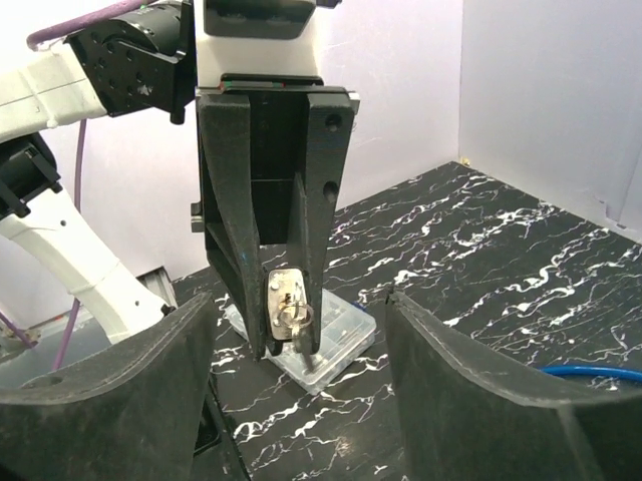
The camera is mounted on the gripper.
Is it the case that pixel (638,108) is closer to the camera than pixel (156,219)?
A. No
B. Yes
B.
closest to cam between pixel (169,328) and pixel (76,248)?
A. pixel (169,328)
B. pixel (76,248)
A.
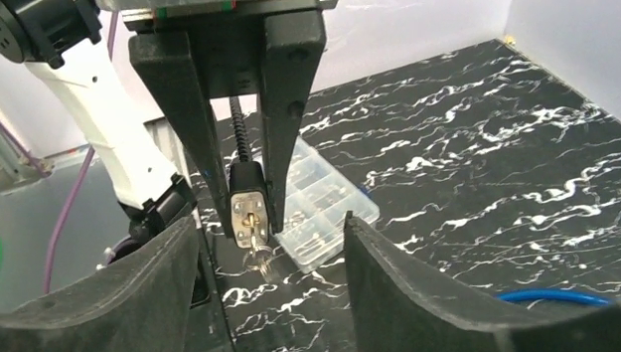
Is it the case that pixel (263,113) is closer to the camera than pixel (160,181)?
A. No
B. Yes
B.
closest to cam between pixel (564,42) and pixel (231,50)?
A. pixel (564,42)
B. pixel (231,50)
B.
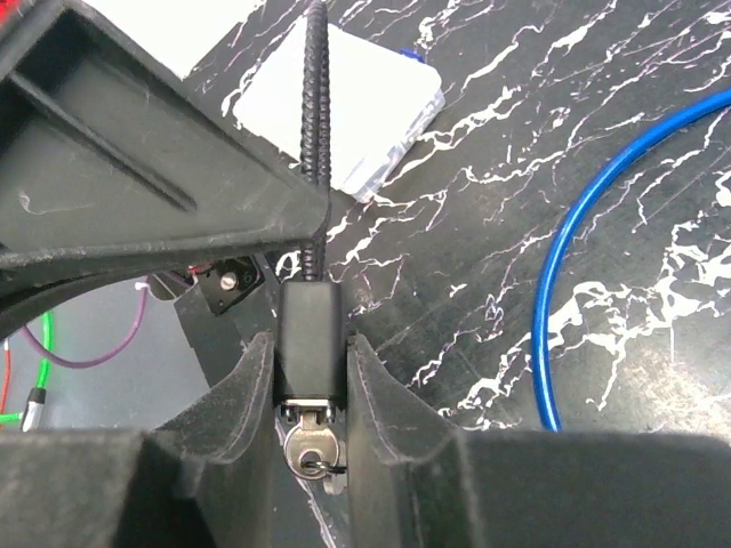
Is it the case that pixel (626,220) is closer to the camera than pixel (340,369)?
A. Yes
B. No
B.
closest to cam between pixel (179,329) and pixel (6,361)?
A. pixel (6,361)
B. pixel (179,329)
B.
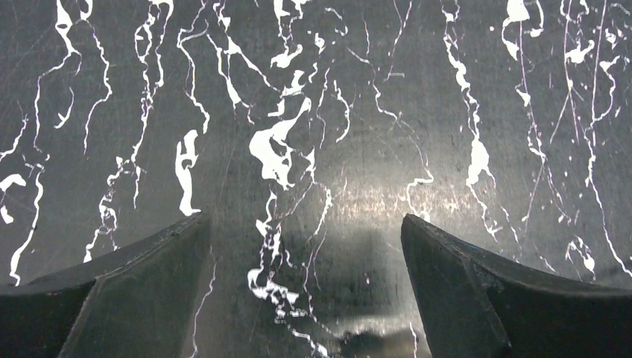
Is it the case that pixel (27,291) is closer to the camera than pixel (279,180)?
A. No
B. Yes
B.
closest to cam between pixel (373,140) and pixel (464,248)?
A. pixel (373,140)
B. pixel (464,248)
B.
